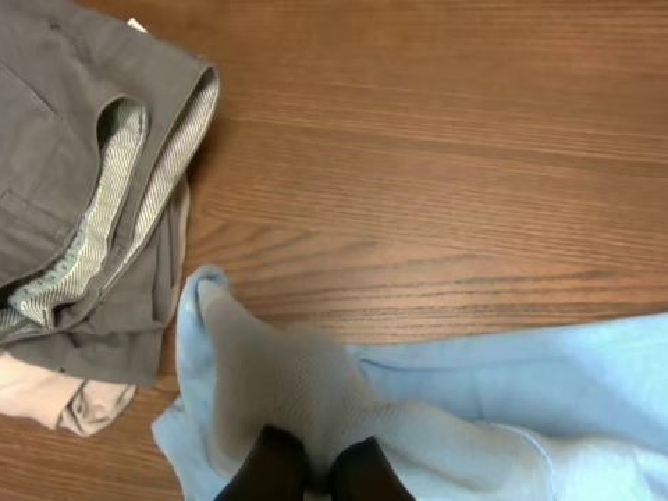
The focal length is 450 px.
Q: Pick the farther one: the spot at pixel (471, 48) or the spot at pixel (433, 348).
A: spot at pixel (471, 48)
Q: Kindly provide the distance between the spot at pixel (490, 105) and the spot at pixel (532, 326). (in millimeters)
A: 187
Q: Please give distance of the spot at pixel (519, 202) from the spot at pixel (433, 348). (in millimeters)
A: 138
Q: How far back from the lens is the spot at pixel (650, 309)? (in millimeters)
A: 353
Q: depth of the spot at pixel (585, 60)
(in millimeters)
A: 400
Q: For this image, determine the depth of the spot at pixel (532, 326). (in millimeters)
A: 347
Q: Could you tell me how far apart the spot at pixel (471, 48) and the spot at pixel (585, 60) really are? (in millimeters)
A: 100
